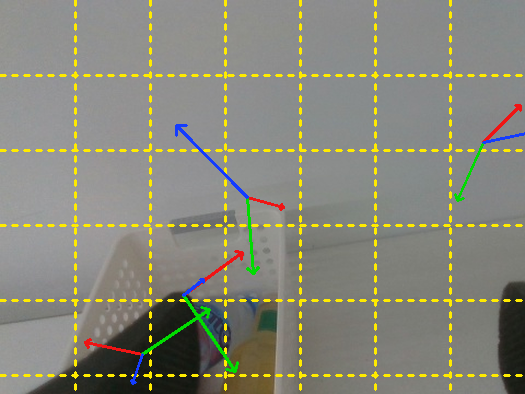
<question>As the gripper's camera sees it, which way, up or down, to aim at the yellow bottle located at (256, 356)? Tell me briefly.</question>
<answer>Down.</answer>
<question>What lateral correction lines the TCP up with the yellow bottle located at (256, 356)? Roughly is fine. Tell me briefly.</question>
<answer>Approximately 8 cm to the left.</answer>
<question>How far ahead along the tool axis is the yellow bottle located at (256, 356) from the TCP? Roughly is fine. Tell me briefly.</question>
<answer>Approximately 32 cm.</answer>
